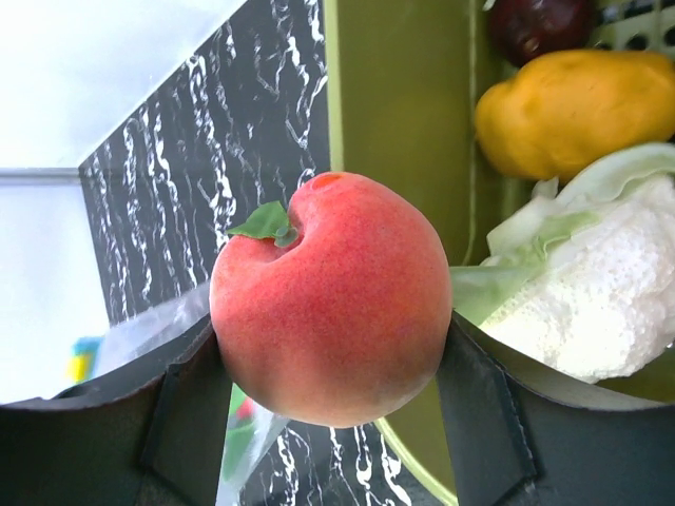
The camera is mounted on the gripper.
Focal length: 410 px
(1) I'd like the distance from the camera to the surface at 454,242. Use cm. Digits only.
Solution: 23.4
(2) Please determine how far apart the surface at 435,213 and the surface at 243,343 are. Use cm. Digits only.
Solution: 14.5
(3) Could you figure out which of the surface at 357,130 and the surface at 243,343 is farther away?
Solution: surface at 357,130
